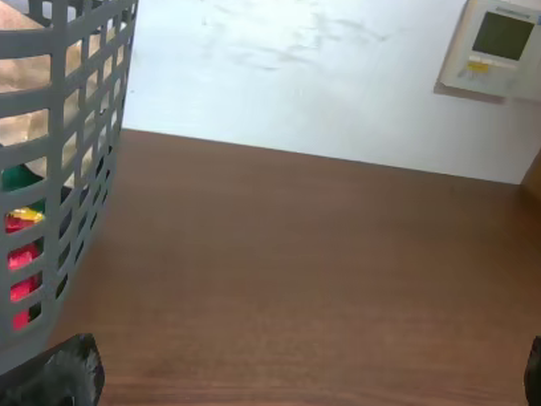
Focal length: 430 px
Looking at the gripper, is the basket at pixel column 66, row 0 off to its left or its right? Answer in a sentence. The lateral correction needed for the basket at pixel column 66, row 0 is to the left.
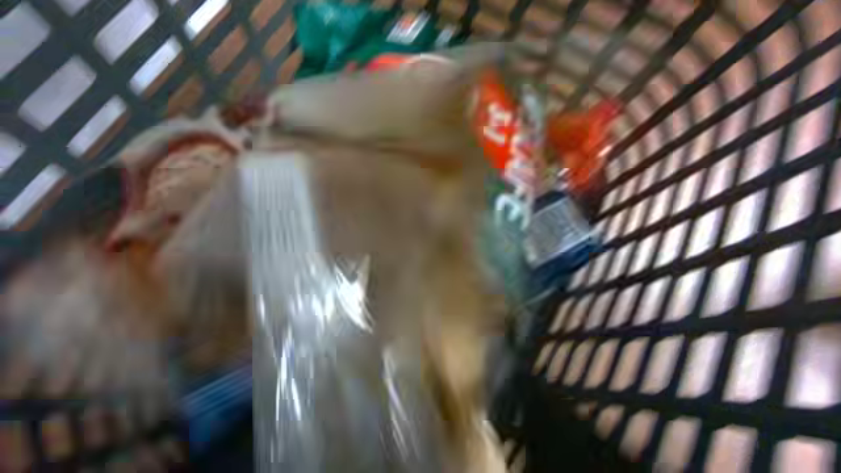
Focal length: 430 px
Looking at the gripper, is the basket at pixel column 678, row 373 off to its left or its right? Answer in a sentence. The lateral correction needed for the basket at pixel column 678, row 373 is to the right.
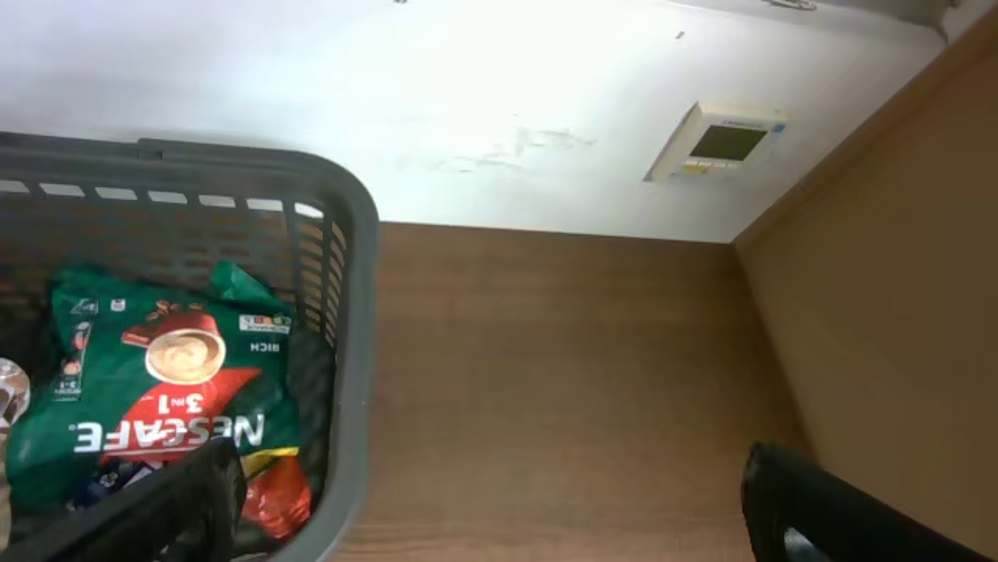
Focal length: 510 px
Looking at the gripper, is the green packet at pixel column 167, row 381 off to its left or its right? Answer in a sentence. The lateral correction needed for the green packet at pixel column 167, row 381 is to the left.
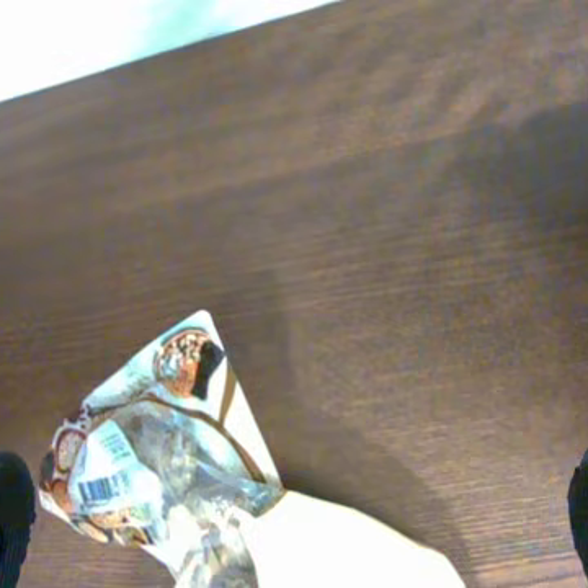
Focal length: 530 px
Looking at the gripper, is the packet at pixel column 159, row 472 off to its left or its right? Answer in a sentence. The lateral correction needed for the packet at pixel column 159, row 472 is to the left.
